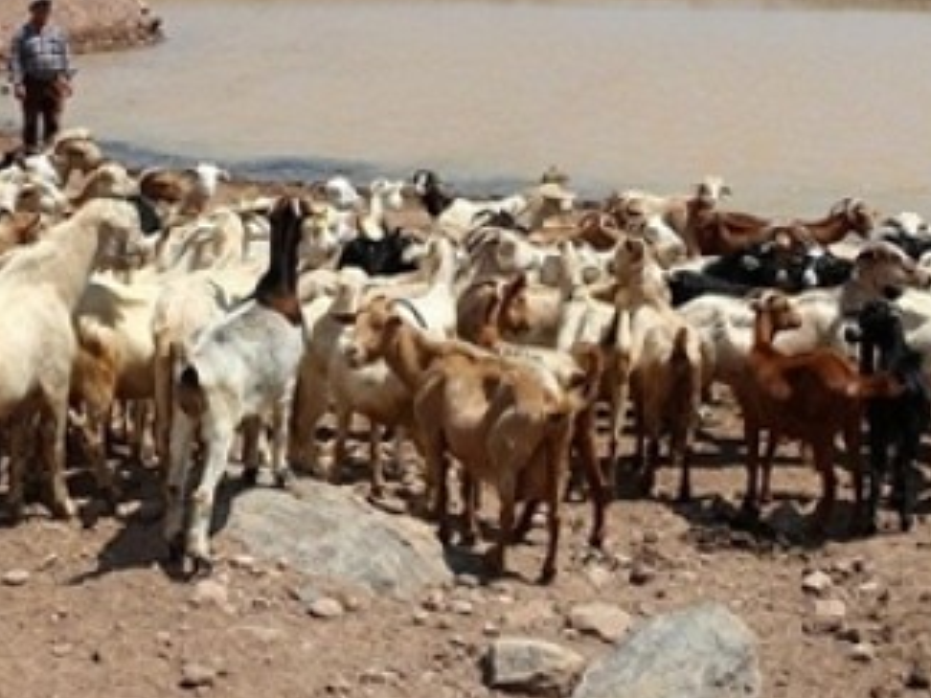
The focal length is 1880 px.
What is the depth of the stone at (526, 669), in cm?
695.3
